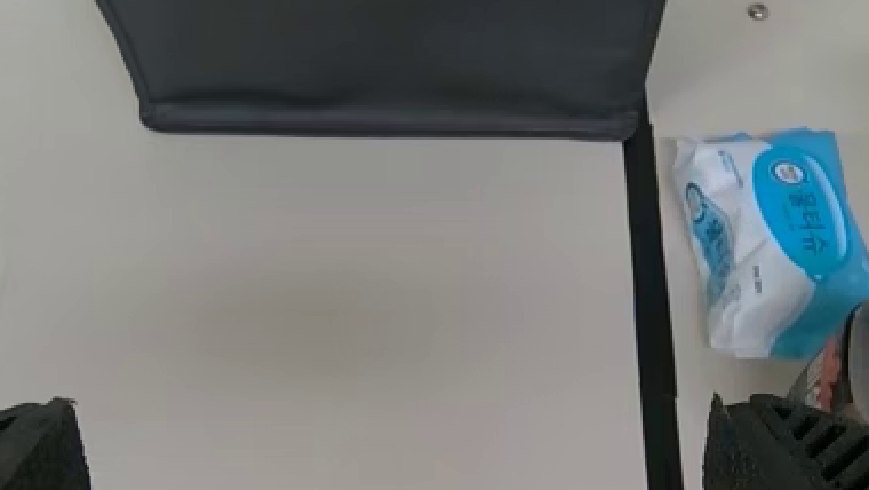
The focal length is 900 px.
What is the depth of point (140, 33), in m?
0.479
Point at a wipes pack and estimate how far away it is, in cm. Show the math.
Pixel: (776, 239)
Opposite edges: (698, 259), (853, 226)
Apparent span = sqrt((853 - 698)^2 + (259 - 226)^2) = 158 px
Real span ≈ 8.0 cm
Distance from the camera = focal length * real span / apparent span = 900 * 8.0 / 158 = 45.6 cm
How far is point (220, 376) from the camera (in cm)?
47.0
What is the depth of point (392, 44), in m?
0.484
